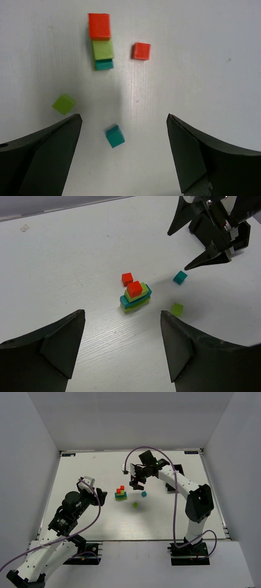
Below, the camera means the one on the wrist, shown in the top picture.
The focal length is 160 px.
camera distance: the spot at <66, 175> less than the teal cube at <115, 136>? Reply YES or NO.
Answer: YES
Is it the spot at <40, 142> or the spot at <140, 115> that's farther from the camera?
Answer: spot at <140, 115>
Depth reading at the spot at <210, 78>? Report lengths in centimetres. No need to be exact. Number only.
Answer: 31
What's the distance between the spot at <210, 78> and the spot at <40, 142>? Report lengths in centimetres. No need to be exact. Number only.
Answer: 31
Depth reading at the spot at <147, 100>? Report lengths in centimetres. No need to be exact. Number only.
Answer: 30
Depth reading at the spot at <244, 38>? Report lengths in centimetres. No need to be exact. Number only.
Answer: 31
